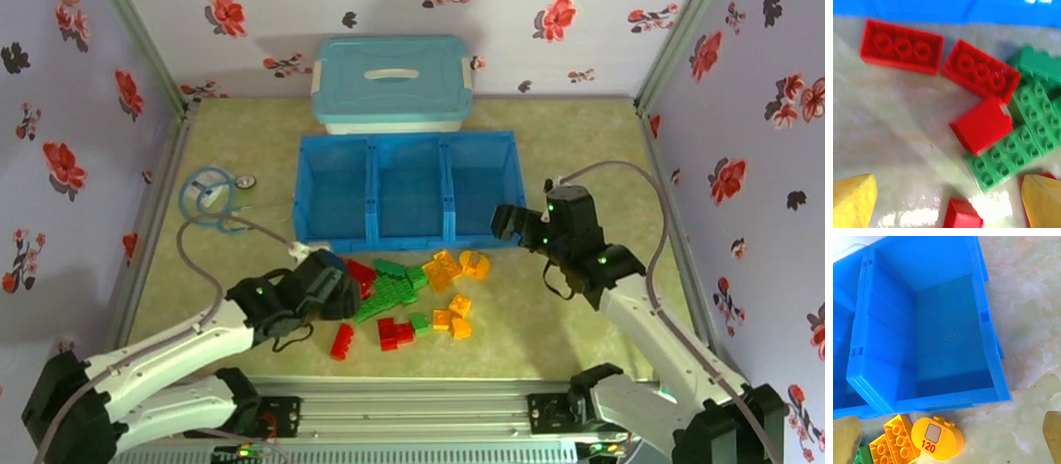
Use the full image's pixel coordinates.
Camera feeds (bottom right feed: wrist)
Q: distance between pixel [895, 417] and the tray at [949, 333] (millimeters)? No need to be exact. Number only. 149
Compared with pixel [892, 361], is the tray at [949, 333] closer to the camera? No
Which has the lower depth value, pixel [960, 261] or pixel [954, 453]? pixel [954, 453]
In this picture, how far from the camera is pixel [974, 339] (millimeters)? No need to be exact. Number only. 278
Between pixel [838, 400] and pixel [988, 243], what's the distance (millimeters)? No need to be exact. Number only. 389
